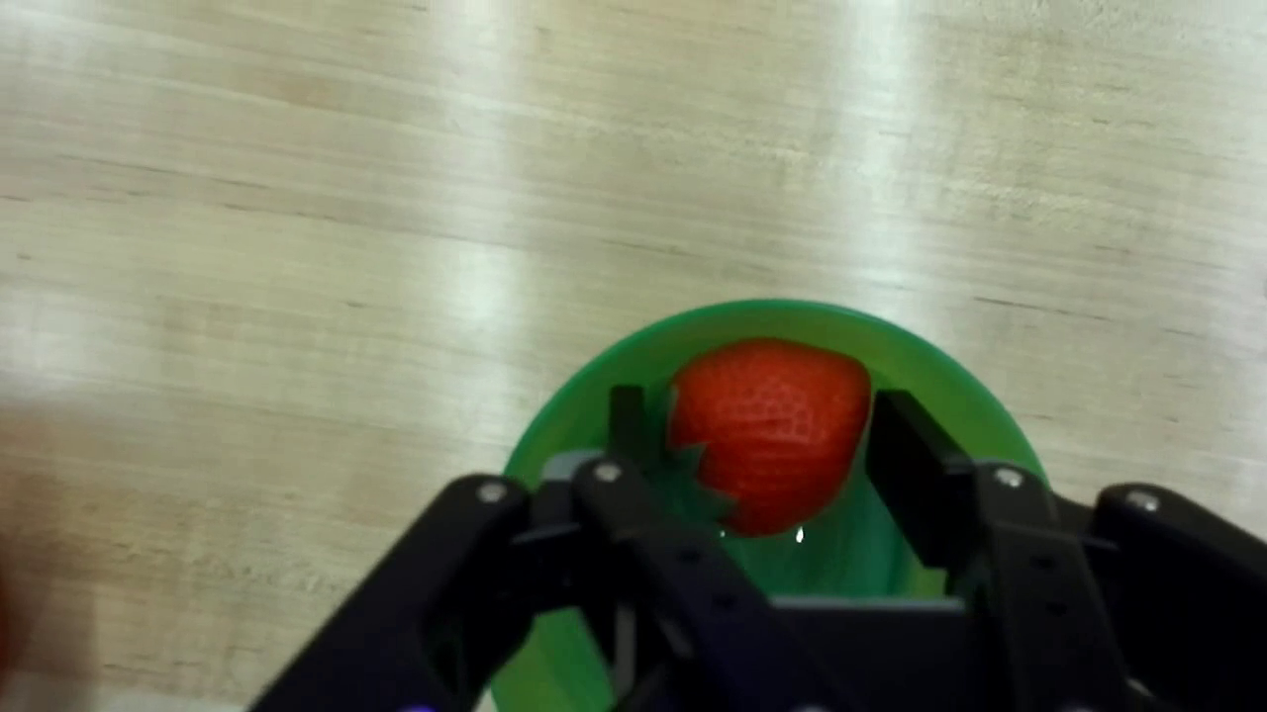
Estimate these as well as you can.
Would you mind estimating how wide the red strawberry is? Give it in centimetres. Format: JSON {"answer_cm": 4.2}
